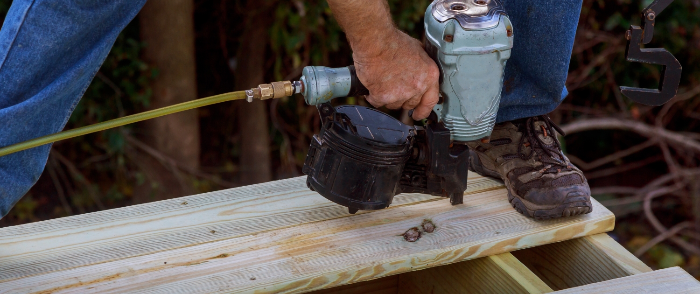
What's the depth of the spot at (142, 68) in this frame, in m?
2.09

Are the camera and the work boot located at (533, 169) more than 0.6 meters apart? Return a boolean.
True

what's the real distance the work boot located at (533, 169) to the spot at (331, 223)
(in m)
0.32

